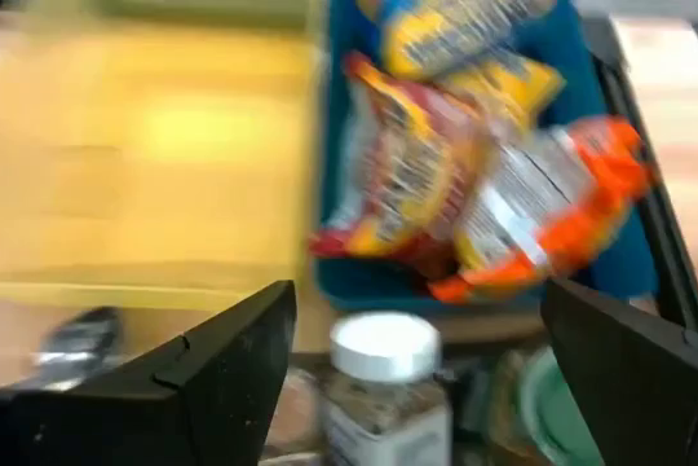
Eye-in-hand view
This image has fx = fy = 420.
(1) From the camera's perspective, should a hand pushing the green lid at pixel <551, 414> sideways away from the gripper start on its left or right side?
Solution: left
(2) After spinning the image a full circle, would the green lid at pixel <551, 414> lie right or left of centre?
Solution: right
